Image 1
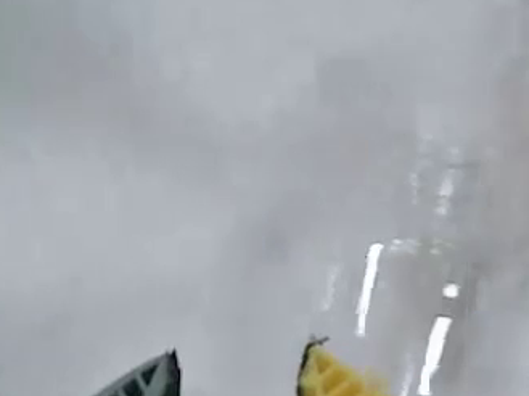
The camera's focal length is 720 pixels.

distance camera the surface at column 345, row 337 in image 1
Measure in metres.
0.19 metres.
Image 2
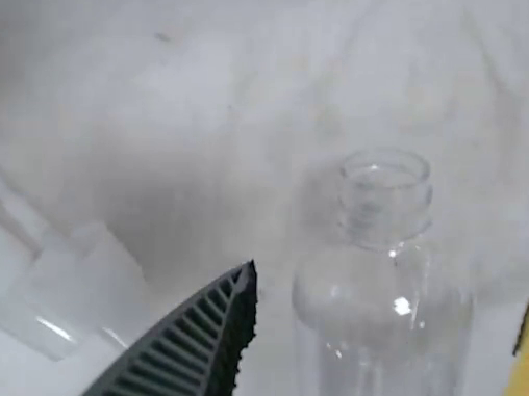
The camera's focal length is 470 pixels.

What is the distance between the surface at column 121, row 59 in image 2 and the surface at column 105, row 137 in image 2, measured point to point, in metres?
0.02 metres.
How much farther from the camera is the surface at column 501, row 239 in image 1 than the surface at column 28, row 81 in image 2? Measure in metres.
0.06 metres.
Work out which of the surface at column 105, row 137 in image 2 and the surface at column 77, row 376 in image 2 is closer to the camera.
The surface at column 105, row 137 in image 2.
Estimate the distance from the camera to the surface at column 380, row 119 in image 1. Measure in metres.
0.17 metres.
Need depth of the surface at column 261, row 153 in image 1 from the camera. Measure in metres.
0.17 metres.
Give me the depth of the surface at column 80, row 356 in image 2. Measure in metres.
0.16 metres.
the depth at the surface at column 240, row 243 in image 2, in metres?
0.13 metres.
